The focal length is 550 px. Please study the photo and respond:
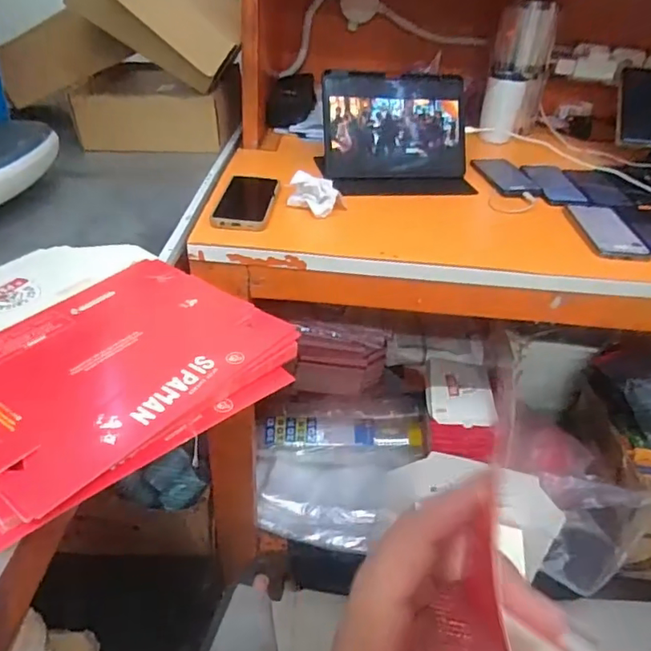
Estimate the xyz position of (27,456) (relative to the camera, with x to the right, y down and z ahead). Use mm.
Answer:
(-222, 98, 408)

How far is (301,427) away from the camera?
1.196m

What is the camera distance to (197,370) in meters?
0.491

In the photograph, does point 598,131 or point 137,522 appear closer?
point 137,522

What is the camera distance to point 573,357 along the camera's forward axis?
137.9 centimetres

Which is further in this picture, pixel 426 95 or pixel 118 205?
pixel 426 95

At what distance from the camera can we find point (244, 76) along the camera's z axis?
0.937 metres

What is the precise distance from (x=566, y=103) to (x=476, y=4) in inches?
13.53

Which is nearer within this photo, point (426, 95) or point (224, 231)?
point (224, 231)

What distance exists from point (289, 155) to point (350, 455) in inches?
24.77

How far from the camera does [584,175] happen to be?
1024 mm

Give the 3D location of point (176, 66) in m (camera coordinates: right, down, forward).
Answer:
(-0.245, -0.428, 0.901)

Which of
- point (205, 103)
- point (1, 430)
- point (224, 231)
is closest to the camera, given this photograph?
point (1, 430)

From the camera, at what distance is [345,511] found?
1128 mm

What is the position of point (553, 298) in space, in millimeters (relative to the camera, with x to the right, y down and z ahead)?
(310, -37, 742)

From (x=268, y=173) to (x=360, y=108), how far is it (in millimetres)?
193

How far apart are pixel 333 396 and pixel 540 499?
56.1cm

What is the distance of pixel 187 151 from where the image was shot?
1059 mm

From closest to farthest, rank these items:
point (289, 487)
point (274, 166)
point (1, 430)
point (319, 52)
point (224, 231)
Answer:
point (1, 430) → point (224, 231) → point (274, 166) → point (289, 487) → point (319, 52)

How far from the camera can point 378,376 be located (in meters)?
1.316

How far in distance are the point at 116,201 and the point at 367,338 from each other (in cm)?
64.1

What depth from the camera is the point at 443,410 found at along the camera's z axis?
91.3cm

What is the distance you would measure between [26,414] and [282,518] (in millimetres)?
756
